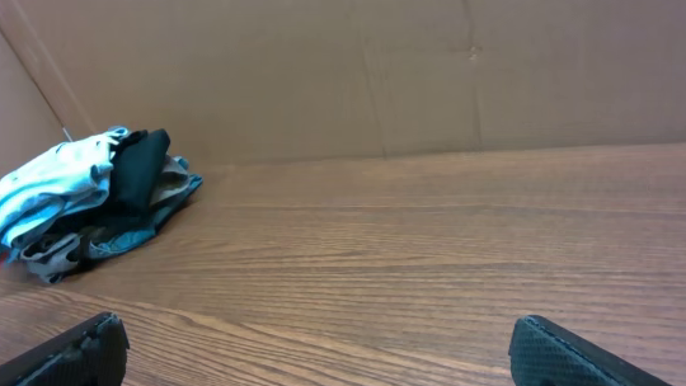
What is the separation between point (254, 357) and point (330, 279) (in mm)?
108

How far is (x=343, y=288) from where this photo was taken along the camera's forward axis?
402 mm

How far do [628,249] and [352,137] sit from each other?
0.408 m

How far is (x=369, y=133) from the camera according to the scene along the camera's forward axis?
66.4 cm

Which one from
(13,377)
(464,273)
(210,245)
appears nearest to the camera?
(13,377)

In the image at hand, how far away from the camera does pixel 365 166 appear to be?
25.68 inches

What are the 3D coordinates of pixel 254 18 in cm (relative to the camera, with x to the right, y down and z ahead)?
(-13.6, -26.9, 62.0)

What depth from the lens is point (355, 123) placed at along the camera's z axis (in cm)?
66.2

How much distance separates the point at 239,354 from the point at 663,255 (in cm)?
36.6

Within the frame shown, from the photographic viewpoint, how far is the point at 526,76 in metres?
0.549

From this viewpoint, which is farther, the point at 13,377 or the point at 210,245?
the point at 210,245

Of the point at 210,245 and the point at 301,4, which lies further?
the point at 301,4

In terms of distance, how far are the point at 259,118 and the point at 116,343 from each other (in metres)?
0.659

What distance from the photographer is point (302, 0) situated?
1.915 feet

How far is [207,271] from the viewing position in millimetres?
478

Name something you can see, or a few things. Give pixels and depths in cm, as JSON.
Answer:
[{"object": "brown cardboard wall", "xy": [424, 46], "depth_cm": 56.8}]

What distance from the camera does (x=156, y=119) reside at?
0.805 metres

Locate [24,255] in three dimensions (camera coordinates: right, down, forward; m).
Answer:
(-0.402, 0.080, 0.493)
